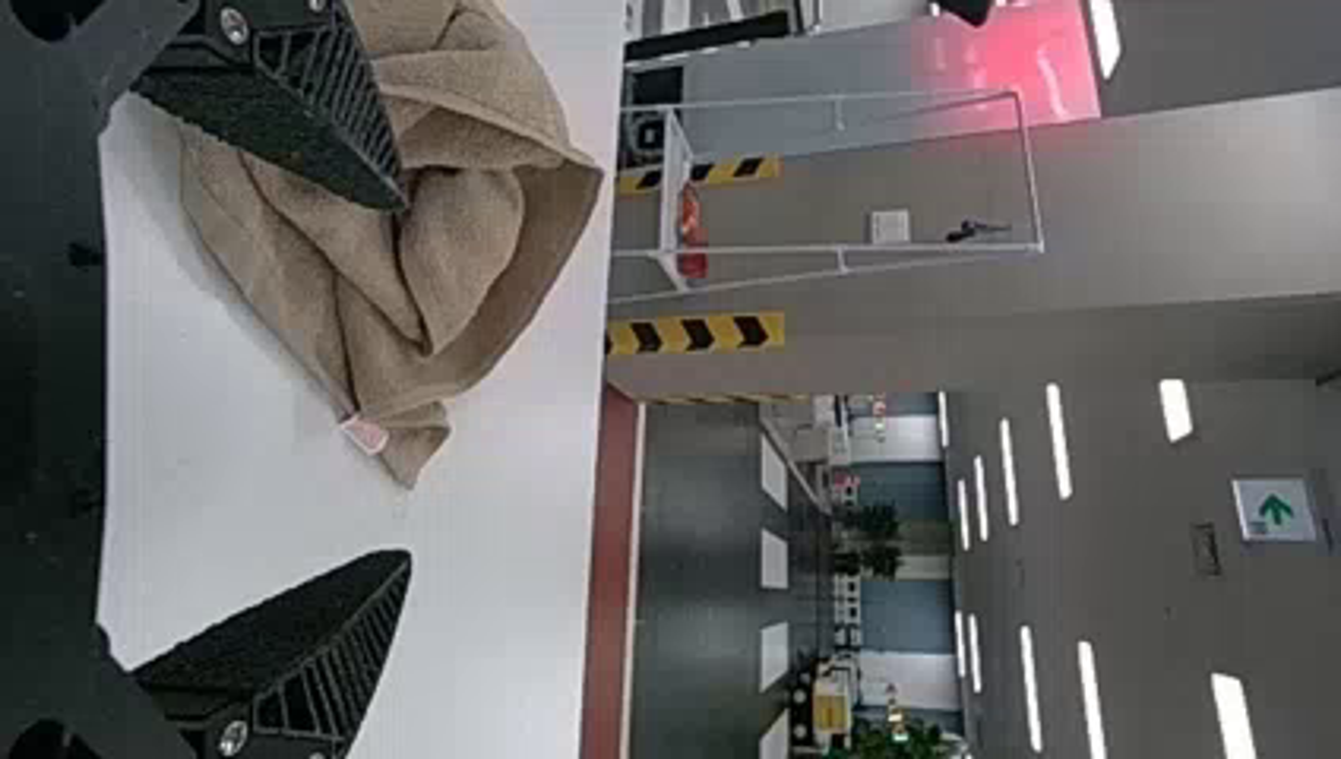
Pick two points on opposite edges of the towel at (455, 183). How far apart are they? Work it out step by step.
Real size ≈ 18.6 cm
Opposite edges: (272, 327), (558, 103)
Size in the image = √((558 − 272)² + (327 − 103)²) = 363 px
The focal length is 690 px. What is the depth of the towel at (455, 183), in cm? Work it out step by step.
Distance = focal length × real size / size in the image = 690 × 18.6 / 363 = 35.4 cm
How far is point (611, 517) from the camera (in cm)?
292.8
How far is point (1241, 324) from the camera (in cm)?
213.1
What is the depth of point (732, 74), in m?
2.77
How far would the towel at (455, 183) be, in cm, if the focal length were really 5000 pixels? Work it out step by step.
Distance = focal length × real size / size in the image = 5000 × 18.6 / 363 = 256.2 cm
